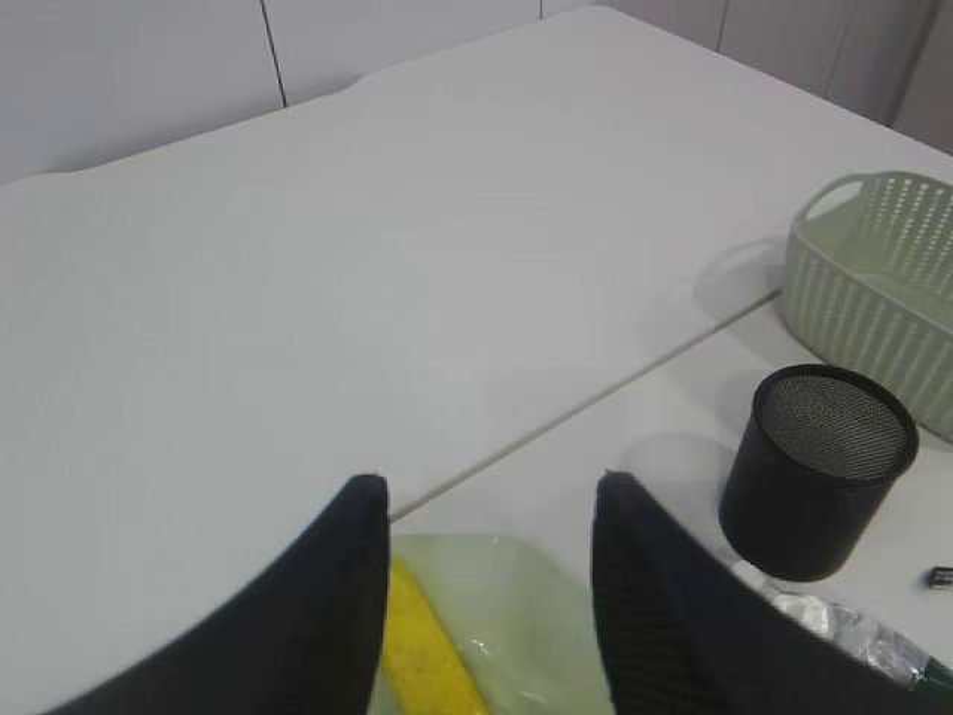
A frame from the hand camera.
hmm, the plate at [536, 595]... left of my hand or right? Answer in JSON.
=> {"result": "right"}
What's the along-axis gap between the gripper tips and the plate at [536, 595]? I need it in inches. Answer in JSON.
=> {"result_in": 8.5}
